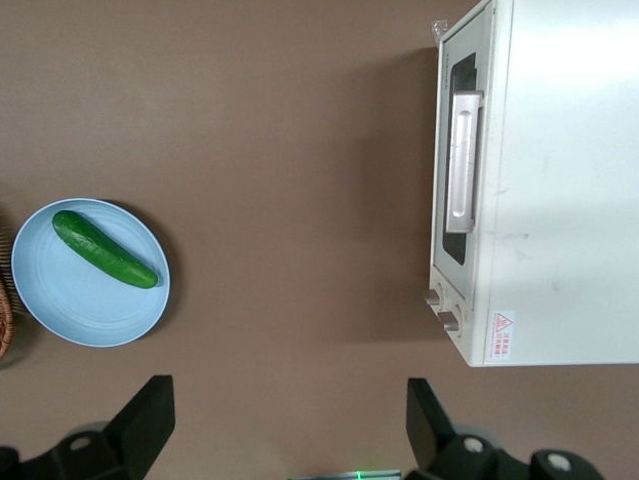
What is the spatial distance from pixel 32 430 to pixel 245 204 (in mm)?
533

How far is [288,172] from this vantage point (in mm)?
563

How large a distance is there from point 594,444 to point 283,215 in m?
0.669

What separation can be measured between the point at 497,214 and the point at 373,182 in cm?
22.6

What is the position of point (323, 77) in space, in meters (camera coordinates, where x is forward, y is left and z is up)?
(0.533, -0.006, 0.219)

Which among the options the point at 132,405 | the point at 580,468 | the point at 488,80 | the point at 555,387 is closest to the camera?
the point at 580,468

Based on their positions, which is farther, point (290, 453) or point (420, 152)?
point (290, 453)

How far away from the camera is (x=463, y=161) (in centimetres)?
37.4

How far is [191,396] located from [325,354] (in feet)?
0.765

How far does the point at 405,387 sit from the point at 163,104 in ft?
1.861

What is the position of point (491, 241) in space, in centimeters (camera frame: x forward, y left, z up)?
(37.6, -16.5, -0.1)

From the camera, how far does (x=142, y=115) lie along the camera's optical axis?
54.2 centimetres

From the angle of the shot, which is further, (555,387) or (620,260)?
(555,387)

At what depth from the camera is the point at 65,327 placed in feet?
1.958

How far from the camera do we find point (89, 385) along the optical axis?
639 millimetres

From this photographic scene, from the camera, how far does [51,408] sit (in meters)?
0.648

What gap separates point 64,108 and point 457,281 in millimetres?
562

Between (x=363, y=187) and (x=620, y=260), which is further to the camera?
(x=363, y=187)

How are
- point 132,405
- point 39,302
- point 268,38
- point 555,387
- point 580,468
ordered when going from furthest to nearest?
point 555,387, point 39,302, point 268,38, point 132,405, point 580,468

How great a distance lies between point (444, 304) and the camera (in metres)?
0.500

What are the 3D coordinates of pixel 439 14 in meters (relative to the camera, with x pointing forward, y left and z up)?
(0.517, -0.158, 0.297)

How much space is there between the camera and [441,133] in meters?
0.519

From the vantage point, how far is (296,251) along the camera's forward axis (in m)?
0.591
